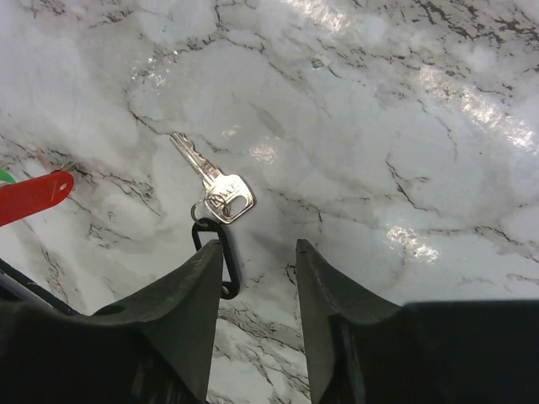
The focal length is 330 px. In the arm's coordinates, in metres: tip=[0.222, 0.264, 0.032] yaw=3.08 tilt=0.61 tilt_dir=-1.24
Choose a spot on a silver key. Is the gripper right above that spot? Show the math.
Silver key: pixel (229, 188)
Where the gripper would land: (269, 230)
Offset right in the image: about -0.020 m
Offset up in the image: about 0.021 m
Image right, in the arm's axes = (cos(yaw), sin(yaw)) = (cos(3.08), sin(3.08)) = (-0.998, 0.062)
Image up, in the arm's axes = (-sin(yaw), cos(yaw)) = (-0.062, -0.998)
Move = offset right * image right + offset up * image up = -0.020 * (-0.998, 0.062) + 0.021 * (-0.062, -0.998) = (0.019, -0.022) m
Target = tip + move = (0.222, 0.264) + (0.019, -0.022) = (0.241, 0.242) m
Length of the move = sqrt(0.019^2 + (-0.022)^2) = 0.029 m
Lined up (within 0.02 m)? 0.029 >= 0.02, so no
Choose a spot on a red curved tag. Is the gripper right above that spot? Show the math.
Red curved tag: pixel (25, 198)
Where the gripper would land: (269, 230)
Offset right in the image: about -0.112 m
Offset up in the image: about 0.019 m
Image right, in the arm's axes = (cos(yaw), sin(yaw)) = (cos(3.08), sin(3.08)) = (-0.998, 0.062)
Image up, in the arm's axes = (-sin(yaw), cos(yaw)) = (-0.062, -0.998)
Move = offset right * image right + offset up * image up = -0.112 * (-0.998, 0.062) + 0.019 * (-0.062, -0.998) = (0.111, -0.026) m
Target = tip + move = (0.222, 0.264) + (0.111, -0.026) = (0.333, 0.238) m
Length of the move = sqrt(0.111^2 + (-0.026)^2) = 0.114 m
Lined up (within 0.02 m)? 0.114 >= 0.02, so no
